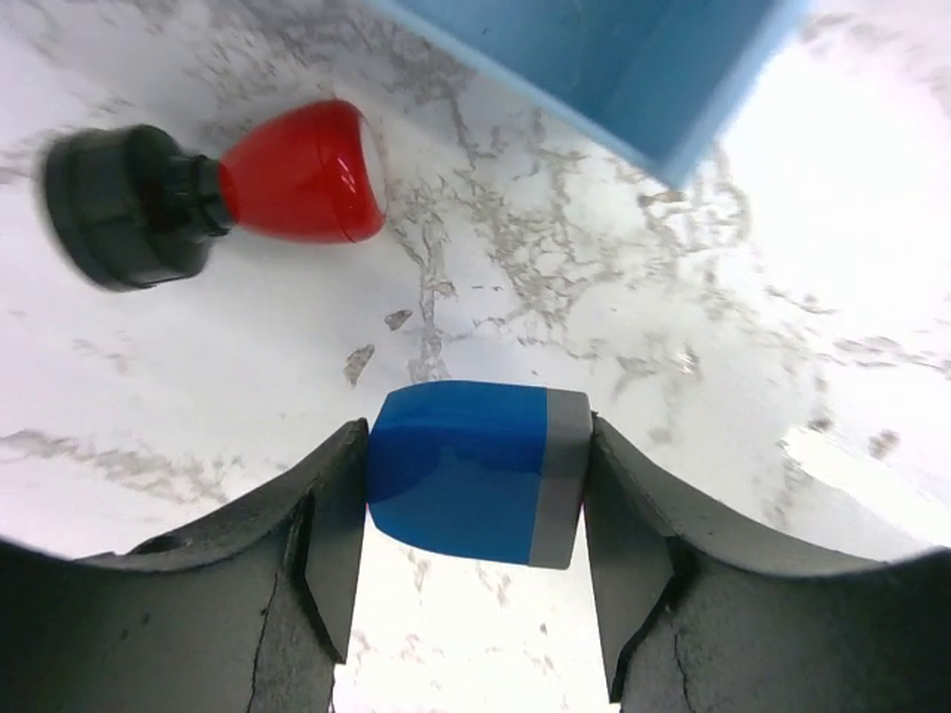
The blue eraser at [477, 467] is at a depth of 12.9 cm.
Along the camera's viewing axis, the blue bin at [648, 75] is 12.9 cm out.
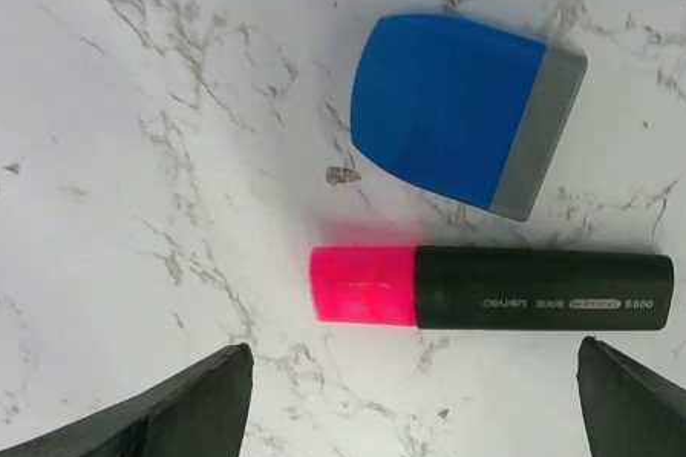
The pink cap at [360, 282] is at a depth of 17.9 cm.
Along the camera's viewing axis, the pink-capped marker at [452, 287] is 17.4 cm out.
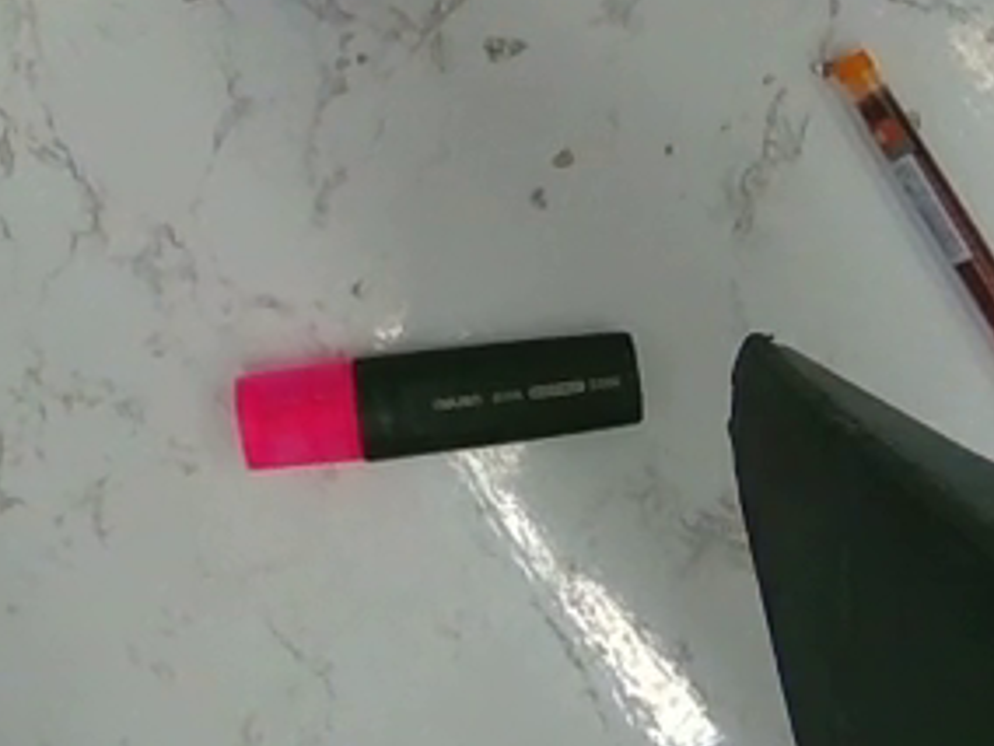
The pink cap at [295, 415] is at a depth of 36.0 cm.
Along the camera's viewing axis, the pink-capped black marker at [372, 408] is 35.5 cm out.
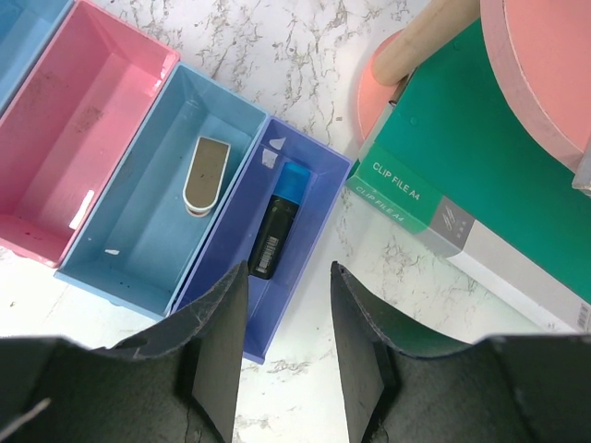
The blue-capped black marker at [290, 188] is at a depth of 32.3 cm.
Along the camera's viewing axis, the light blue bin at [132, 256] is 30.6 cm out.
